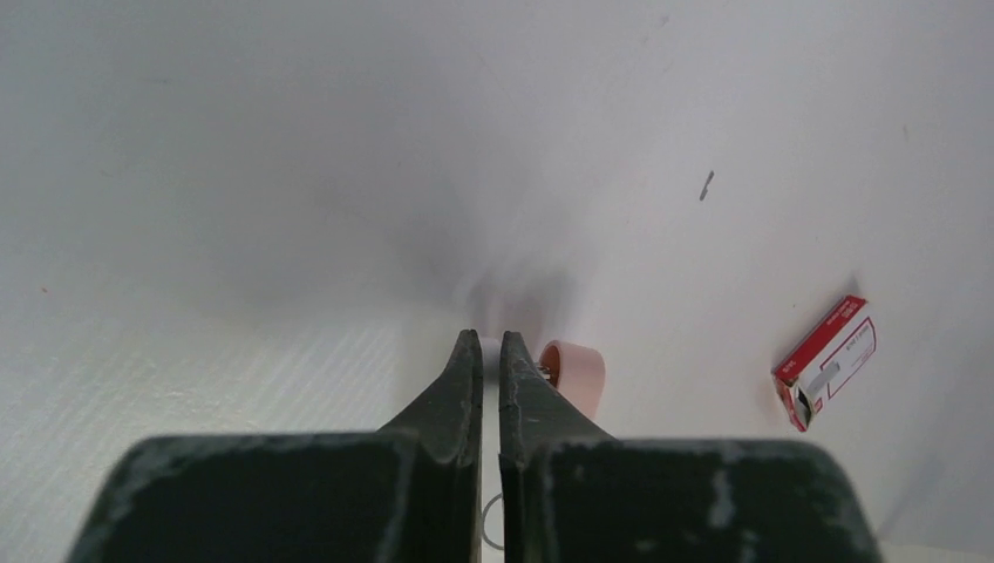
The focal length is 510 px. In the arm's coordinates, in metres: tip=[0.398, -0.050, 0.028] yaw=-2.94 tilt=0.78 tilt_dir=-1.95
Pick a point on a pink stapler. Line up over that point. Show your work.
Pink stapler: pixel (577, 373)
Spot straight below the gripper: (466, 325)
Offset right in the image ≈ 0.026 m
Offset up in the image ≈ -0.012 m
Image right, in the arm's axes = (cos(yaw), sin(yaw)) = (cos(-2.94), sin(-2.94)) = (-0.980, -0.200)
Image up, in the arm's axes = (-sin(yaw), cos(yaw)) = (0.200, -0.980)
Move = offset right × image right + offset up × image up = 0.026 × (-0.980, -0.200) + (-0.012) × (0.200, -0.980) = (-0.028, 0.007) m
Target = tip + move = (0.398, -0.050) + (-0.028, 0.007) = (0.370, -0.043) m
Length of the move = √((-0.028)² + 0.007²) = 0.029 m
Lined up before moving (within 0.02 m)? 0.029 ≥ 0.02, so no
